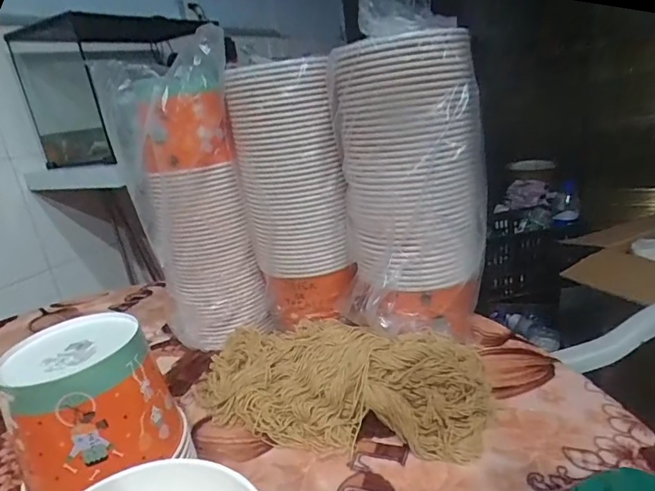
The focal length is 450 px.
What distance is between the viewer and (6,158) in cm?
117.8

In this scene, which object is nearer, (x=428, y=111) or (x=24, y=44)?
(x=428, y=111)

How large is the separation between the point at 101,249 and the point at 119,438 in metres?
1.184

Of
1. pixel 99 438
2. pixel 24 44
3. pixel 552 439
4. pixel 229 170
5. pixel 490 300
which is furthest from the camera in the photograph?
pixel 490 300

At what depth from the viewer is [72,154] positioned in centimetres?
121.1

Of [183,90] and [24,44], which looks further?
[24,44]

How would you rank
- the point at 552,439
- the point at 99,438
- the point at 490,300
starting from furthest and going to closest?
the point at 490,300 → the point at 552,439 → the point at 99,438

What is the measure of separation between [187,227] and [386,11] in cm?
40.4

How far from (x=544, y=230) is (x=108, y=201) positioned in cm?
150.2

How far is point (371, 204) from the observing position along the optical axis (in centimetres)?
56.3

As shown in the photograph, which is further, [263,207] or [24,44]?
[24,44]

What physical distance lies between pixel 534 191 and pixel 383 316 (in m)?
2.065

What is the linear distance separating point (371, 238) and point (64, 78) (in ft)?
3.388

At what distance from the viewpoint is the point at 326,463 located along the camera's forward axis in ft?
1.601

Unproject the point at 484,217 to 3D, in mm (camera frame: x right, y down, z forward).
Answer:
(186, -33, 535)

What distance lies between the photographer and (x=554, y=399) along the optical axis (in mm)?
541

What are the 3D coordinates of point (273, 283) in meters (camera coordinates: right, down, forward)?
(-0.082, 0.058, 0.685)

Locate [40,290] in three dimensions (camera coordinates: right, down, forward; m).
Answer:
(-0.821, 0.127, 1.290)

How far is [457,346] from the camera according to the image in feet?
1.932

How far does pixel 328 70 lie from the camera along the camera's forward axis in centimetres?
55.2

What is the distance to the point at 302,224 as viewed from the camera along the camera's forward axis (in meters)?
0.667

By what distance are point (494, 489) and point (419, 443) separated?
0.083 m

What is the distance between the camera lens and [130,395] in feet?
1.399
